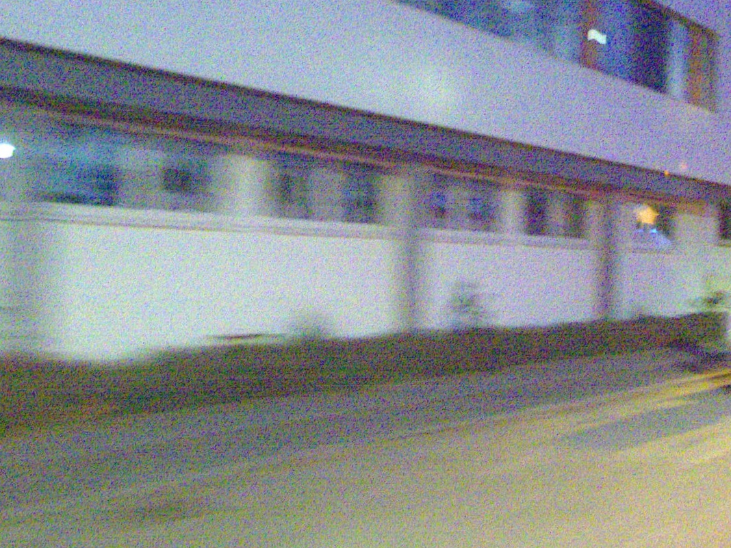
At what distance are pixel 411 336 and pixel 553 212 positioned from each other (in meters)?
4.93

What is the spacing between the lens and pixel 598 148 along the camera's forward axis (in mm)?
12787

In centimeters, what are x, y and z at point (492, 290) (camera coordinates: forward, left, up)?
(1245, -235, -29)

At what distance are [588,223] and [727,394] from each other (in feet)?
21.1

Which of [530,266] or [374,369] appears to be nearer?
[374,369]

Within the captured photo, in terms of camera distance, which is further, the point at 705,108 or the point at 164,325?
the point at 705,108

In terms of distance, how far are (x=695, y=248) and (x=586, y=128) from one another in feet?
21.4

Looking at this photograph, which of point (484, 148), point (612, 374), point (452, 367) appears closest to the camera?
point (452, 367)

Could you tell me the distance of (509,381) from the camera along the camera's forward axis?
8900mm

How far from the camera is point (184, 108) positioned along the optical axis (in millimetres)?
7959

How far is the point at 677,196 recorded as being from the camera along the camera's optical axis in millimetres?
16612

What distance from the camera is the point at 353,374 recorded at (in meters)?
7.89

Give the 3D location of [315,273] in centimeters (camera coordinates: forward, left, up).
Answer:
(1006, 73, 1)

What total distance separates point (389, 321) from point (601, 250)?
19.9 feet

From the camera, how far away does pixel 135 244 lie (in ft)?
27.7

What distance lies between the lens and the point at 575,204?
1479 centimetres

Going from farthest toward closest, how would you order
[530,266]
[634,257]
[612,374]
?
[634,257], [530,266], [612,374]

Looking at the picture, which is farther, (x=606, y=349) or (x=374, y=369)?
(x=606, y=349)

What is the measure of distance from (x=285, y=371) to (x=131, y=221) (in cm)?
267

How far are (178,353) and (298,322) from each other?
2.14 meters

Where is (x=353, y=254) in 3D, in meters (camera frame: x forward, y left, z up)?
(10.46, 0.18, 0.30)

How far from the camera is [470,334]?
402 inches

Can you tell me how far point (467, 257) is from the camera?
12011mm
